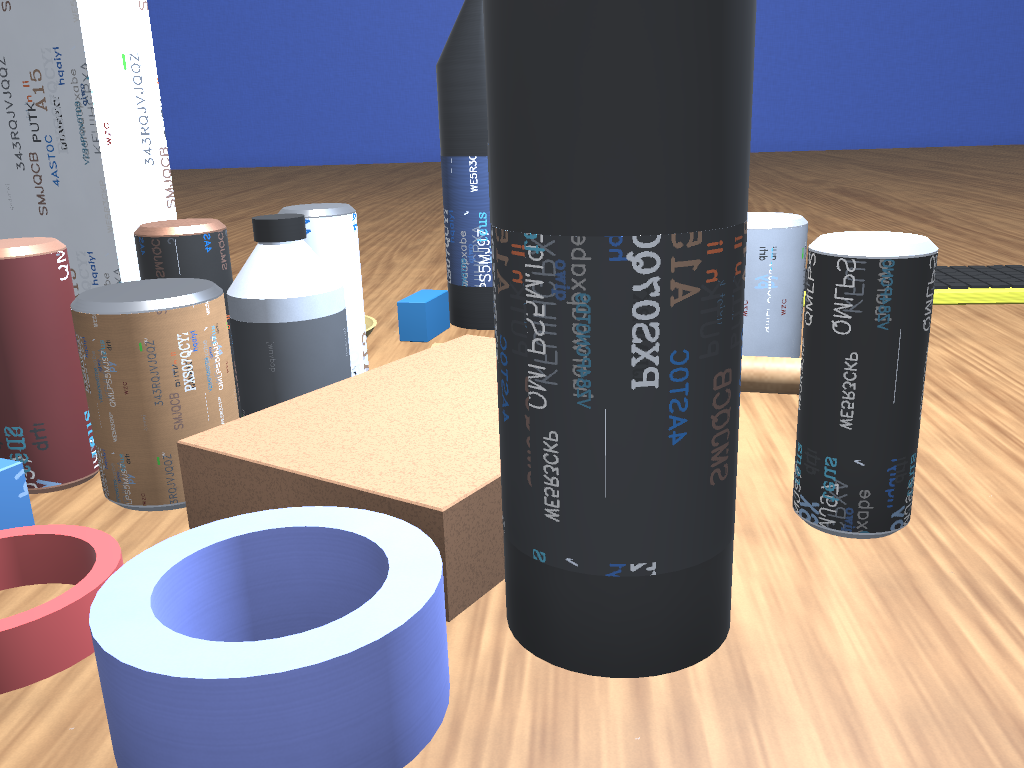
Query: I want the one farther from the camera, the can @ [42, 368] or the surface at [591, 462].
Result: the can @ [42, 368]
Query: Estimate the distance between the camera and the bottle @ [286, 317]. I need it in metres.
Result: 0.510 metres
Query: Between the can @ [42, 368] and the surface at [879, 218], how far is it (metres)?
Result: 1.369 metres
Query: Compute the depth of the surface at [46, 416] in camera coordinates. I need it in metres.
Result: 0.482 metres
